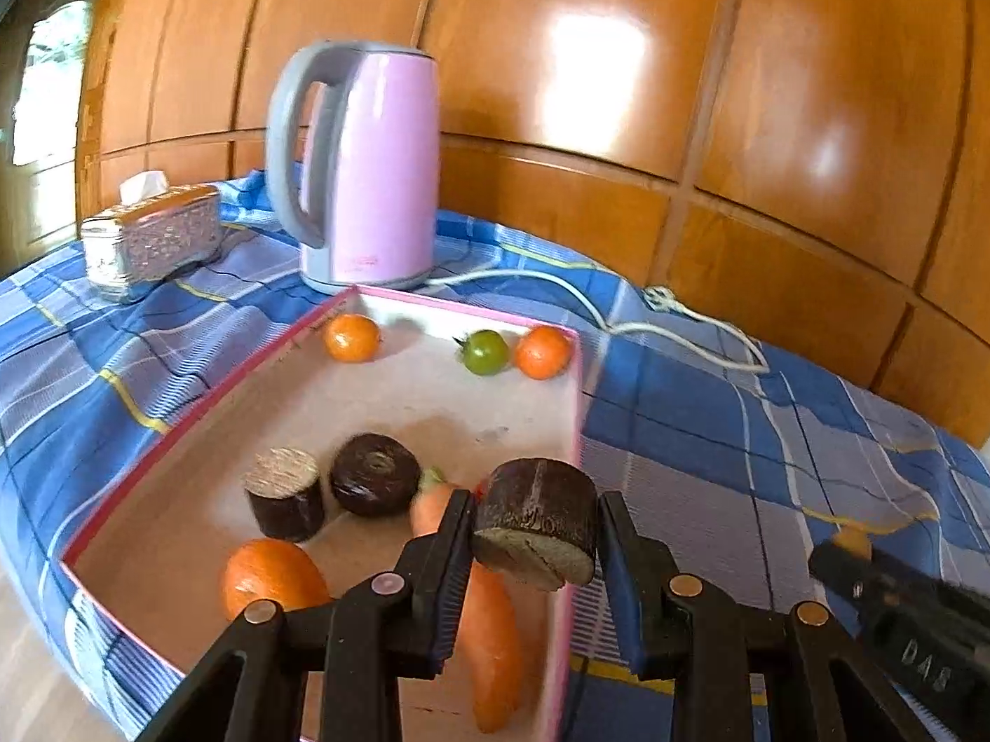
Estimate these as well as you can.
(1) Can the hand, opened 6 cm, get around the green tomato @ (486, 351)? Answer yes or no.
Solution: yes
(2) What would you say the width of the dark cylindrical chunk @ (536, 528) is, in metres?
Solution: around 0.030 m
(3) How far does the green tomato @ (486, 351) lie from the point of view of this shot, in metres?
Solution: around 0.283 m
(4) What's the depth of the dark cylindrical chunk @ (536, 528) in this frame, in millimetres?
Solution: around 94 mm
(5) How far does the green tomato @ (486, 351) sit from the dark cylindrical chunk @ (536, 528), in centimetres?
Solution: around 20.0 cm
